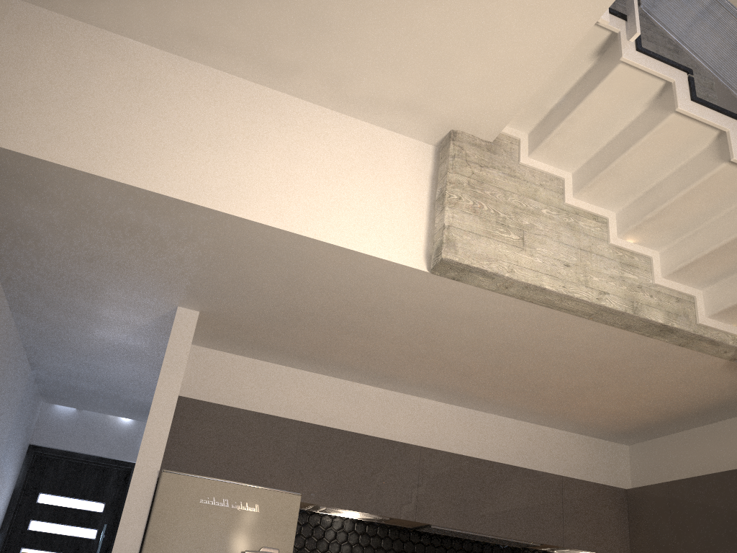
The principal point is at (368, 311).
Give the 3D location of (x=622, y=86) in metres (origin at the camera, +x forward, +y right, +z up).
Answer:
(3.07, 1.22, 1.08)

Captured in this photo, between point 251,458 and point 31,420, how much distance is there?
3365mm

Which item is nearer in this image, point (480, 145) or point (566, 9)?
point (566, 9)

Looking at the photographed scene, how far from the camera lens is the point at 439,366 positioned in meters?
4.48

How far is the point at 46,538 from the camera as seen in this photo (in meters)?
6.34

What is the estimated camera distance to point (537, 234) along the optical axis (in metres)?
3.43

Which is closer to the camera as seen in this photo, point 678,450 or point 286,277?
point 286,277

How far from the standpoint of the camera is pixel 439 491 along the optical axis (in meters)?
4.52

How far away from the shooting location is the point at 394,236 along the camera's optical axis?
130 inches

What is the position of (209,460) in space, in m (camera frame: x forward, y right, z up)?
(4.05, -1.01, -0.94)

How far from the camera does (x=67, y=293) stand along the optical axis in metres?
4.07

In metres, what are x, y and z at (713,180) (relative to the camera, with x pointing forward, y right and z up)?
(3.09, 1.67, 0.64)

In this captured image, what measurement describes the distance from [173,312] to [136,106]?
1.49 meters

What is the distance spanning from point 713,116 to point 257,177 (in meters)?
2.16

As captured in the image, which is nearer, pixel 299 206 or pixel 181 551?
pixel 299 206

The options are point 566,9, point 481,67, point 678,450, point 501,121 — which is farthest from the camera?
point 678,450

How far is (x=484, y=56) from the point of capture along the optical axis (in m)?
3.04

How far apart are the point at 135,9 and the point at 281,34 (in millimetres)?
692

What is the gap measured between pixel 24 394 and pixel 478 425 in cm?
399

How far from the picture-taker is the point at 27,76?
9.56 ft

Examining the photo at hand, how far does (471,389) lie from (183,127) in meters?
2.85

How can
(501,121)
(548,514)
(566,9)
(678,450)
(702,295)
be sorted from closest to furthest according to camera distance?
(566,9) → (501,121) → (702,295) → (548,514) → (678,450)

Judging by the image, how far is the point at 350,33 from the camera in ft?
9.86
